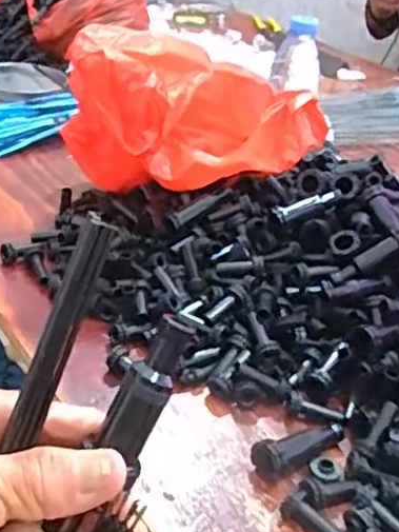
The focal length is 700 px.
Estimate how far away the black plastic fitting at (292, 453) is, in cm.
43.9
